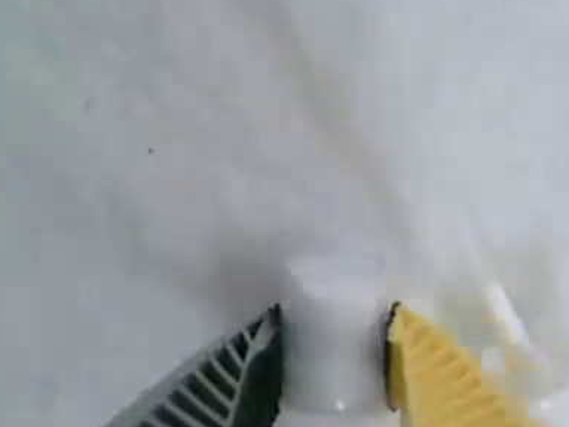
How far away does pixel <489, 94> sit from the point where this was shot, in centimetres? About 12.0 centimetres.
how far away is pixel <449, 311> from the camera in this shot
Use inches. About 5.1 inches.
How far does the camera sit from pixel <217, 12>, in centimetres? About 11.8 centimetres.
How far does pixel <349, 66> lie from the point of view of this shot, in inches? About 4.7 inches.
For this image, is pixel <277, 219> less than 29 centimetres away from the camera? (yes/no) Yes.
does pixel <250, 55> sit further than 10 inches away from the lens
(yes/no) No.
